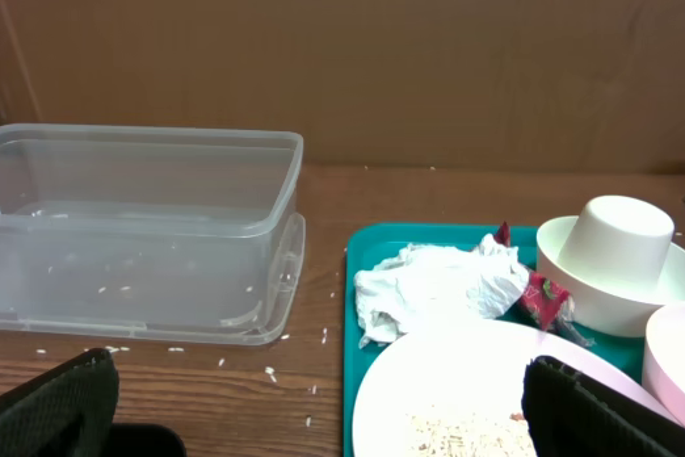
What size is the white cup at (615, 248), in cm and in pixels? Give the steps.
Real size ≈ 7.2 cm
Endpoints: (600, 287), (635, 200)
Size in the image = sqrt((635 - 600)^2 + (287 - 200)^2) = 94 px
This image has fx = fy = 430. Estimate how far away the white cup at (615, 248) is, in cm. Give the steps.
Depth = focal length * real size / size in the image = 430 * 7.2 / 94 = 32.9 cm
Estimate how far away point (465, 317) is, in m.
0.314
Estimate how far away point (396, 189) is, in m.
0.549
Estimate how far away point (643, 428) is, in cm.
6.3
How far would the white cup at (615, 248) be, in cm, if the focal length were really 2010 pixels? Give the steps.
Depth = focal length * real size / size in the image = 2010 * 7.2 / 94 = 154.0 cm
